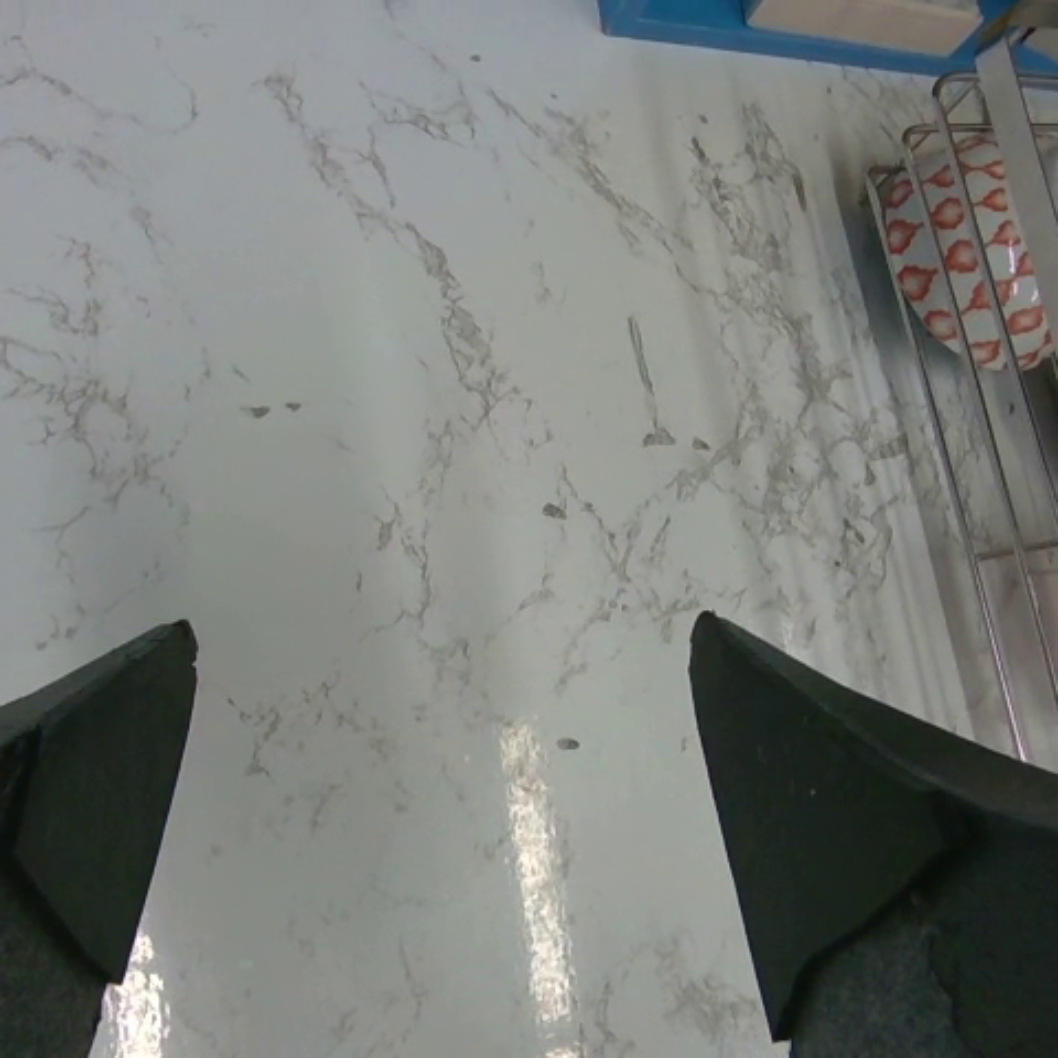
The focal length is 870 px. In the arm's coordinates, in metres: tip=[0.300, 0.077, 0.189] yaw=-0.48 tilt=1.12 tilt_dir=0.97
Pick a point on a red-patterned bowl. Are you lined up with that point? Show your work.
Red-patterned bowl: pixel (1006, 270)
Where the gripper would land if it went straight down: (328, 690)
Gap right in the picture ≈ 0.281 m
Gap up in the picture ≈ 0.178 m
Picture right, in the arm's axes = (cos(yaw), sin(yaw)) = (cos(-0.48), sin(-0.48)) = (0.887, -0.462)
Picture up, in the arm's axes = (-sin(yaw), cos(yaw)) = (0.462, 0.887)
Move = gap right × picture right + gap up × picture up = 0.281 × (0.887, -0.462) + 0.178 × (0.462, 0.887) = (0.331, 0.028) m
Target = tip + move = (0.300, 0.077) + (0.331, 0.028) = (0.631, 0.105) m
Distance to move = √(0.331² + 0.028²) = 0.332 m
Lined up (within 0.02 m)? 0.332 ≥ 0.02, so no
